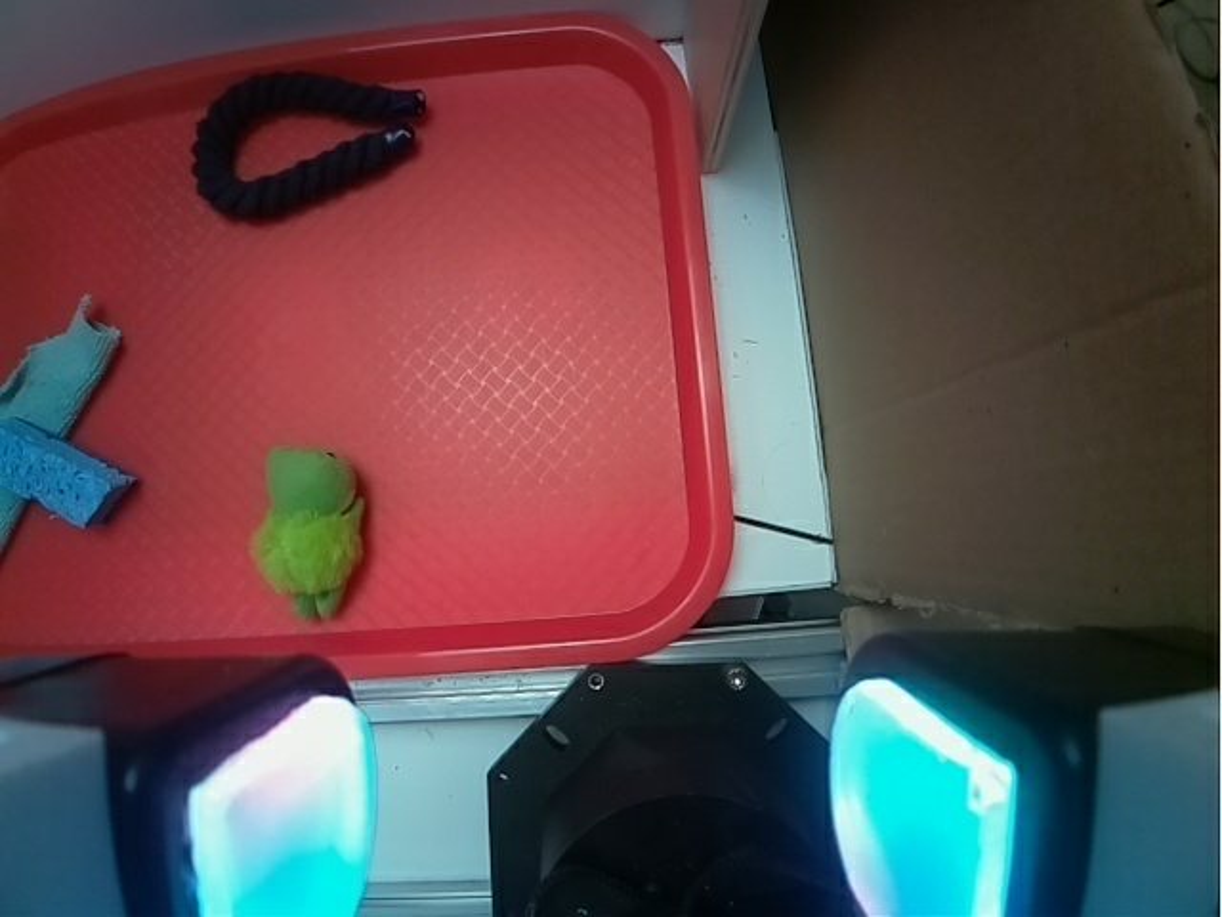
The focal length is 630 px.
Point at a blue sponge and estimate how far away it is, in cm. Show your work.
Position in the image: (60, 480)
Endpoints: (40, 505), (71, 444)
Apparent size = sqrt((71 - 40)^2 + (505 - 444)^2) = 68 px
Physical size ≈ 3.2 cm
Distance = focal length * physical size / apparent size = 630 * 3.2 / 68 = 29.6 cm
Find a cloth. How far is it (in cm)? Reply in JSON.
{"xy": [56, 379], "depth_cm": 28.9}
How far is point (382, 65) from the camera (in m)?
0.30
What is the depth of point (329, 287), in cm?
29.9
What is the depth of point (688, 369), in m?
0.29
